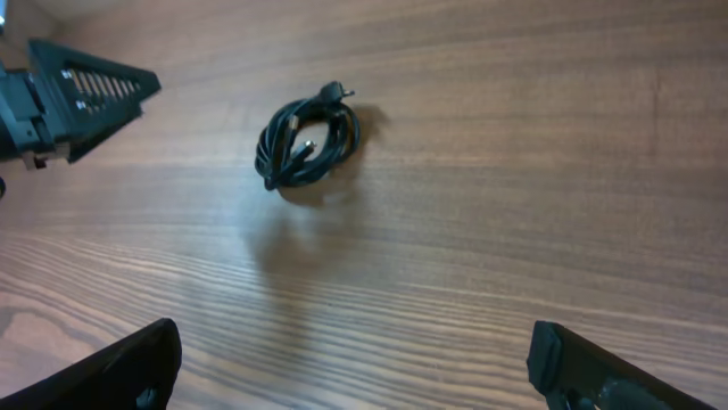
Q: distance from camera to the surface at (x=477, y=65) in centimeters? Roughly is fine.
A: around 39 cm
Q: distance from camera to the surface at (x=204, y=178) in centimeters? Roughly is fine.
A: around 48 cm
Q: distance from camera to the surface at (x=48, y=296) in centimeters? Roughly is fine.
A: around 52 cm
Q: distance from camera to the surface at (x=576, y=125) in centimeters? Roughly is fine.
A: around 33 cm
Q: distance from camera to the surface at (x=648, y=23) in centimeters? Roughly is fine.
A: around 34 cm
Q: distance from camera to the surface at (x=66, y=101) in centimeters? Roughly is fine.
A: around 24 cm
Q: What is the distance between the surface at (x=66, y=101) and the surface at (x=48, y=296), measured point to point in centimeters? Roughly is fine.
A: around 42 cm
